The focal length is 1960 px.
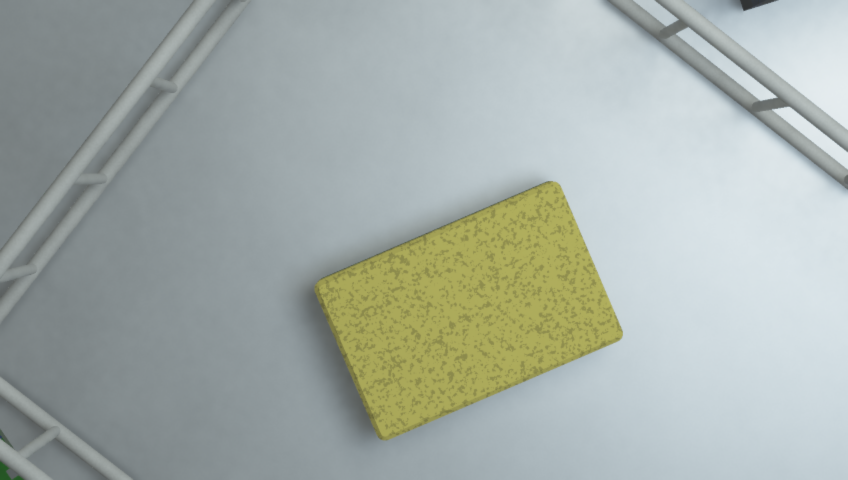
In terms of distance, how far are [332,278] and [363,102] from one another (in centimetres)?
7.9

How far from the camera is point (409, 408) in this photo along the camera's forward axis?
2.690 ft

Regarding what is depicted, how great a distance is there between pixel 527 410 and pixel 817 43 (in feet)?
0.659

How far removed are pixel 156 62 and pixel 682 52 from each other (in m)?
0.230

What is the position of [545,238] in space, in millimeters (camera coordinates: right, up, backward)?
(51, 1, -817)

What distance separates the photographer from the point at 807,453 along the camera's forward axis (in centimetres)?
84.6

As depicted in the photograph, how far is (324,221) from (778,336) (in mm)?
202

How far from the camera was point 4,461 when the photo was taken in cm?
75.0

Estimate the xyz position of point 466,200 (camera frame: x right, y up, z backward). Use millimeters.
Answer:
(18, 17, -842)

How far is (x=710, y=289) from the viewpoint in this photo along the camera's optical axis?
33.20 inches

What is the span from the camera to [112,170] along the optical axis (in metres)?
0.833

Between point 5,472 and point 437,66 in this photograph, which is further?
point 5,472

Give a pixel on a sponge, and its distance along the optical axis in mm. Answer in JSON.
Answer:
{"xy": [468, 310], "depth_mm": 818}

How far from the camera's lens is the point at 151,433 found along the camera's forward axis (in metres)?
0.845

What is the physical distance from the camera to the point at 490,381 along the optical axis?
82.0cm

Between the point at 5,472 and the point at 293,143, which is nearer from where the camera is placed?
the point at 293,143

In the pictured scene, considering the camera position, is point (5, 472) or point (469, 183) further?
point (5, 472)

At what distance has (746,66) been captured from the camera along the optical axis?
74.5cm
